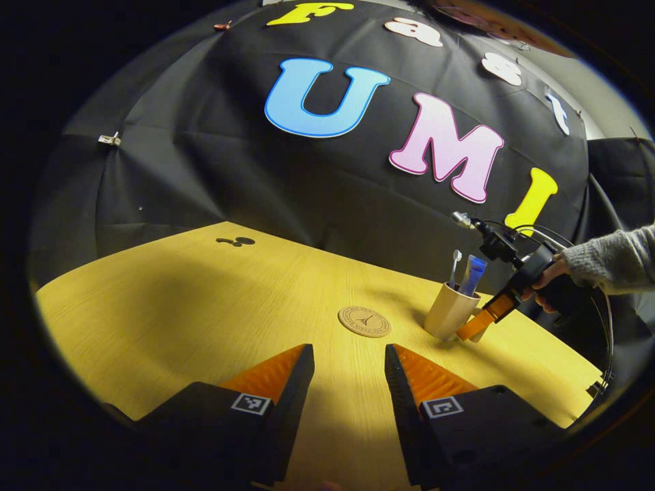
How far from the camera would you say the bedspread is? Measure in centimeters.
bedspread not visible
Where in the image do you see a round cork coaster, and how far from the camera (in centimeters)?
(363, 320), 32.4 centimeters
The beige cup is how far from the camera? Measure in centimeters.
31.5 centimeters
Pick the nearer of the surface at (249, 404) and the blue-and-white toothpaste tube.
the surface at (249, 404)
